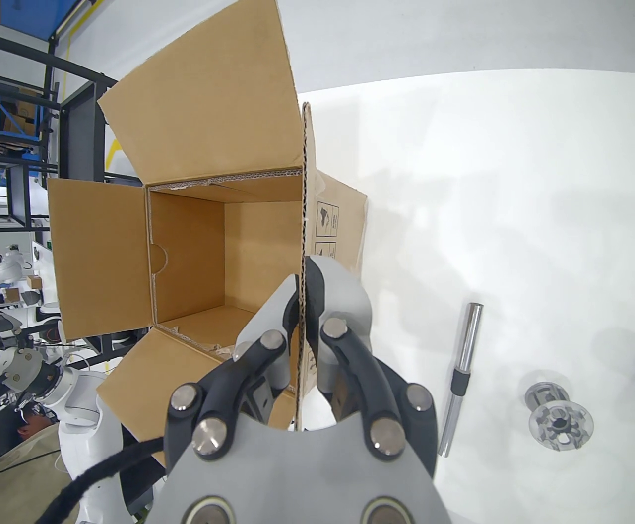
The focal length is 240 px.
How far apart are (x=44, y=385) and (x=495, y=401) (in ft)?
2.378

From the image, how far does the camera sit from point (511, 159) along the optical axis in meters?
0.253

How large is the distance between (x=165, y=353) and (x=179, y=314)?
9.4 cm

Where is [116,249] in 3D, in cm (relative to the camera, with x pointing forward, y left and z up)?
(34.1, 26.6, 2.2)

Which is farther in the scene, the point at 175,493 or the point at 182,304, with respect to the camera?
the point at 182,304

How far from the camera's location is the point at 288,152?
0.204m

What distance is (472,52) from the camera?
72.8 cm

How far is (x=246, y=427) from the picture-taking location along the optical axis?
0.213 feet

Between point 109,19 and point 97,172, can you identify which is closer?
point 97,172

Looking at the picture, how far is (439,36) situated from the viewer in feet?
2.529

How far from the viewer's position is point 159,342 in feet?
1.181

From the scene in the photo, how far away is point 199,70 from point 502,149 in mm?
329

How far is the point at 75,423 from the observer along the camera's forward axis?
1.482 feet

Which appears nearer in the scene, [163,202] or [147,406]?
[147,406]

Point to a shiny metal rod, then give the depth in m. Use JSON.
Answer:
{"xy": [461, 376], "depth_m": 0.293}

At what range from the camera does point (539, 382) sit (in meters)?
0.261

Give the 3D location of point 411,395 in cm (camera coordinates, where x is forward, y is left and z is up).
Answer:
(7.1, -3.3, -3.9)

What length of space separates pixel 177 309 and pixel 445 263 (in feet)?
1.407
